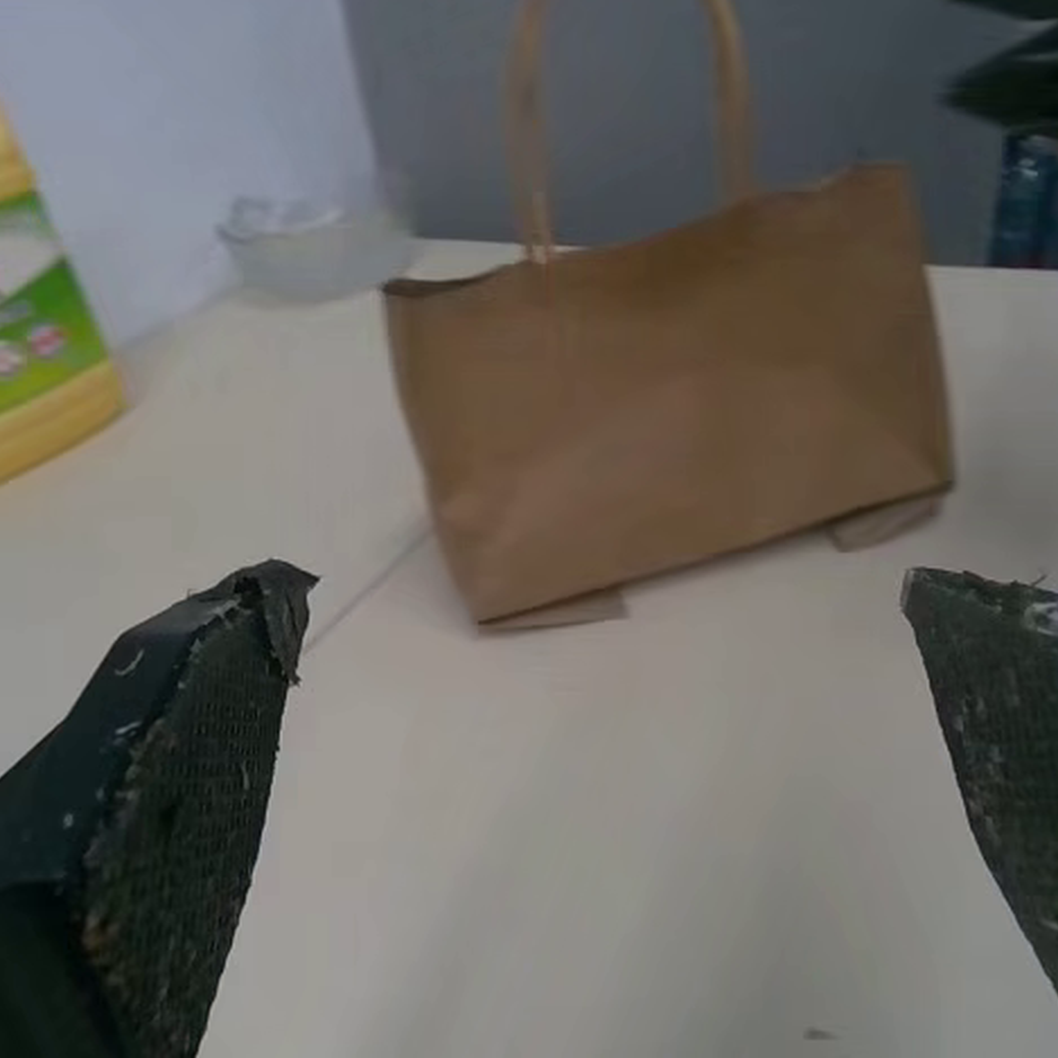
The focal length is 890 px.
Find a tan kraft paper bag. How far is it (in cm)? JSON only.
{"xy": [691, 393], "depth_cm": 32.9}
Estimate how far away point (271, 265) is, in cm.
68.9
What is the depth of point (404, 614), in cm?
36.6
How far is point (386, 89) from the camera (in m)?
0.795
